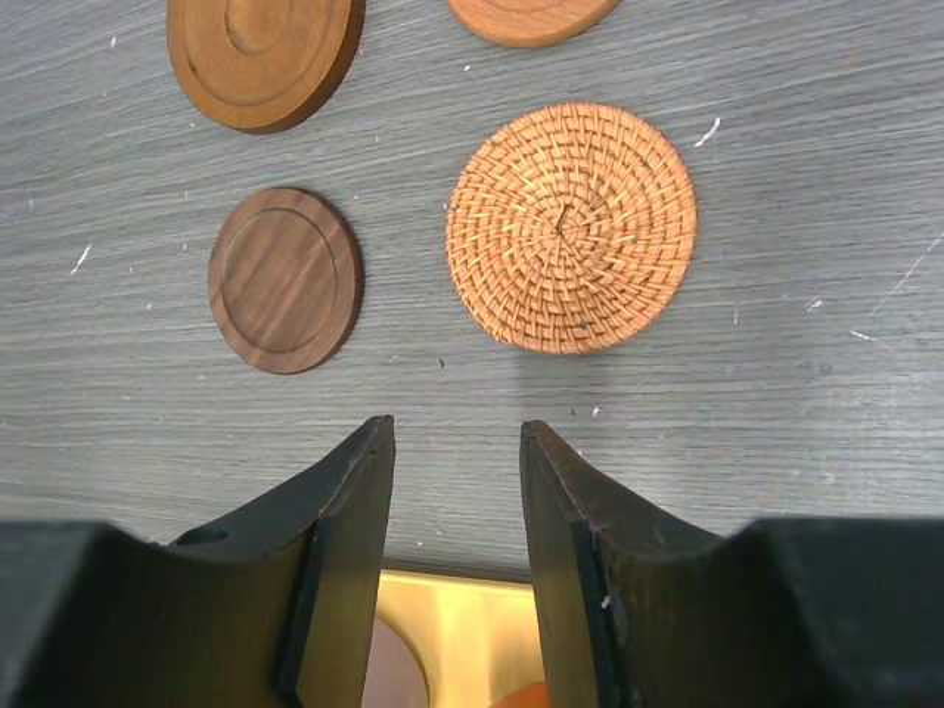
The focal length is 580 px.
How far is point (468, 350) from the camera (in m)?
0.252
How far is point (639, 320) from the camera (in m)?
0.216
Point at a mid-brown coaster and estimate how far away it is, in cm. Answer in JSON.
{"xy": [512, 22], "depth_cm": 22.7}
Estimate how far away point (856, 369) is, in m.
0.198
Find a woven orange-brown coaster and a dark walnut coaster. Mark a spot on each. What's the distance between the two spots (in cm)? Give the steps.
Woven orange-brown coaster: at (571, 224), depth ~ 22.5 cm
Dark walnut coaster: at (286, 272), depth ~ 27.8 cm
Gap in the image plane ~ 12.7 cm
Depth gap = 27.8 - 22.5 = 5.3 cm
Straight-line distance = sqrt(gap in the image plane**2 + depth gap**2) = sqrt(12.7**2 + 5.3**2) = 13.8 cm
